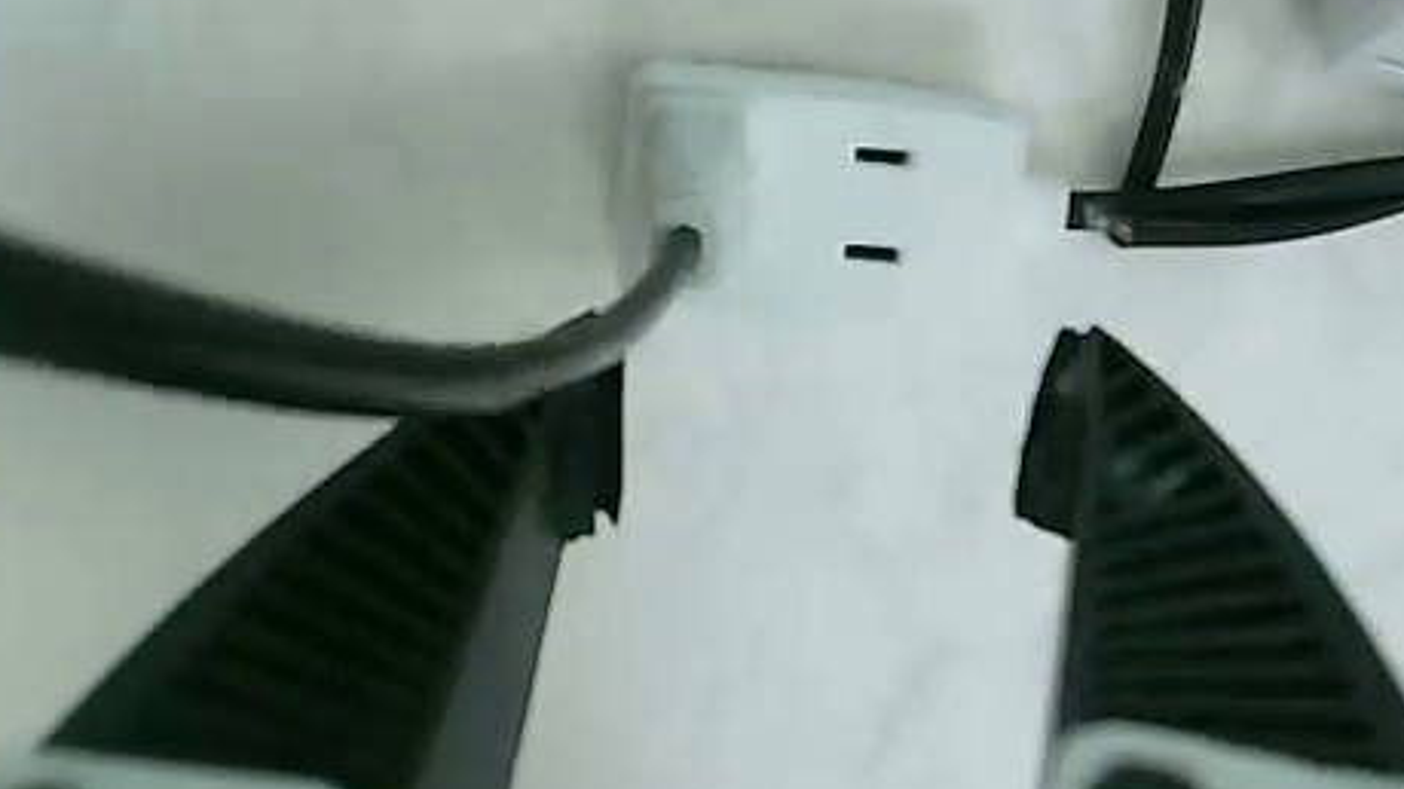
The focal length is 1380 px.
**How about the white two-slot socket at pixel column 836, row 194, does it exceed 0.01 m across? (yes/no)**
yes

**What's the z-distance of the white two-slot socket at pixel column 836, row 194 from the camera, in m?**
0.184 m from the camera.

